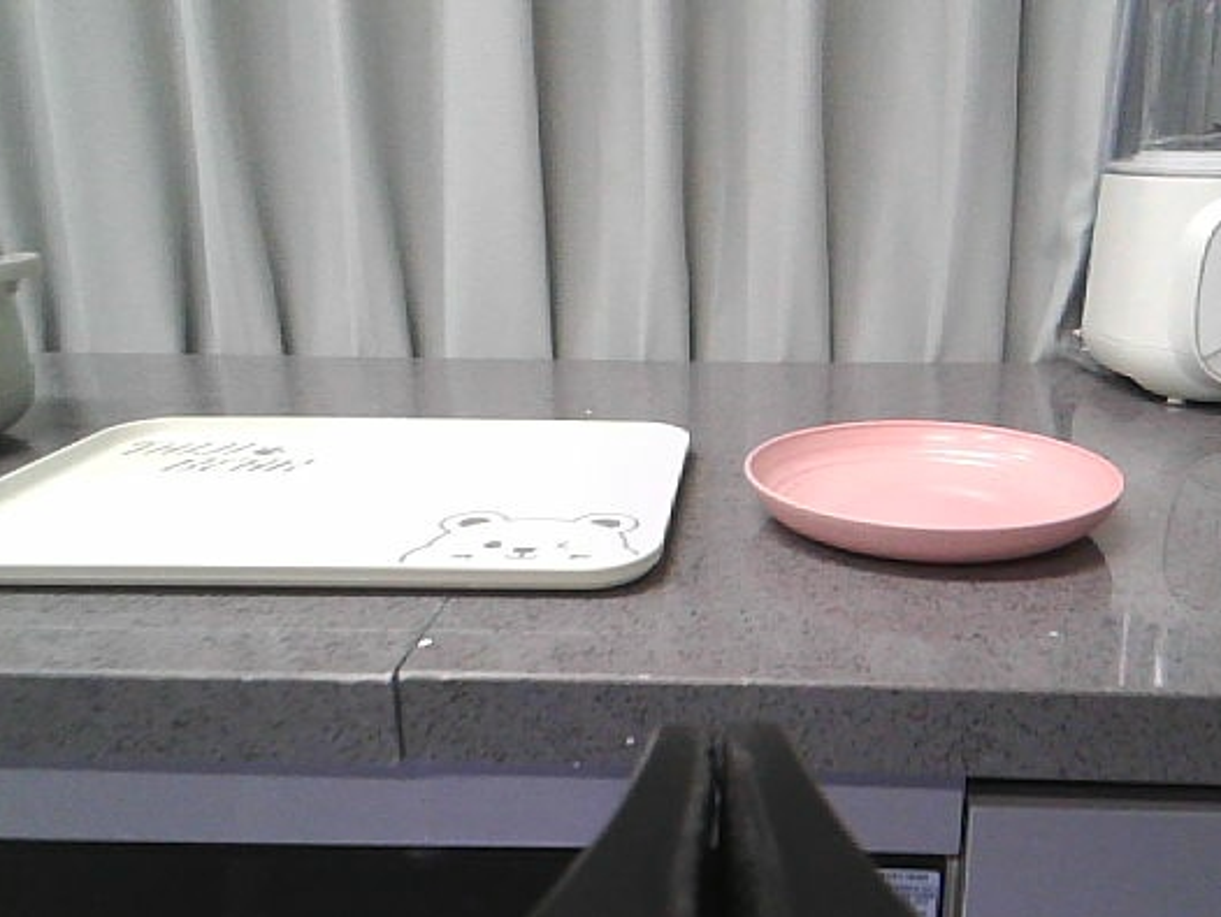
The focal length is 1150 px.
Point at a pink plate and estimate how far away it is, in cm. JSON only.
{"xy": [941, 493], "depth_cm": 64.8}
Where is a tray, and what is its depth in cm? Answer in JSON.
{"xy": [161, 500], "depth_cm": 63.7}
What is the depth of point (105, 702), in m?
0.450
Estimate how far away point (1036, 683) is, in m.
0.436
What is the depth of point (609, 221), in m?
1.023
